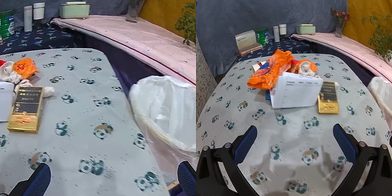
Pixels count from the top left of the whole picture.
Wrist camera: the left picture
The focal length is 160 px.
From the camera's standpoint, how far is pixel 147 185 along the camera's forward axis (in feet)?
0.594

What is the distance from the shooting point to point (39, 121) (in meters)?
0.267

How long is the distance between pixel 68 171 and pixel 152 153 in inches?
5.42

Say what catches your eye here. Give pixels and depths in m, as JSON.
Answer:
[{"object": "white bag", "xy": [182, 118], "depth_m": 0.429}, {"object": "flower vase", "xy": [134, 9], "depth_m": 1.085}, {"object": "pink-covered shelf", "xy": [164, 47], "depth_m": 0.623}]

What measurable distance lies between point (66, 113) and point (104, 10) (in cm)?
119.7

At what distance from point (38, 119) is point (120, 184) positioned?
0.169 m

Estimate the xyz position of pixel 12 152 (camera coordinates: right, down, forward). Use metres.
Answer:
(-0.138, 0.080, 0.210)

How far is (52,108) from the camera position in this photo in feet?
0.974

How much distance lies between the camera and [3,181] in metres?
0.170

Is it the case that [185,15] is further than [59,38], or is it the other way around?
[59,38]

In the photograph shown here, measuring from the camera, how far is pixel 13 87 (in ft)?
0.840

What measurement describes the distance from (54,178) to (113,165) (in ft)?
0.282

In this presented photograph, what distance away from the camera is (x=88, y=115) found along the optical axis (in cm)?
28.7

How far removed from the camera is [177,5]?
0.890 meters

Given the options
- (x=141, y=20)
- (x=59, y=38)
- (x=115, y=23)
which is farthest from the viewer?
(x=141, y=20)

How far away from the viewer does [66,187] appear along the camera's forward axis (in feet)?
0.577

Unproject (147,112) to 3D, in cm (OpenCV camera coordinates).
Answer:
(14.7, 4.2, 44.3)

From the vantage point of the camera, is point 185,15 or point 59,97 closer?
point 59,97
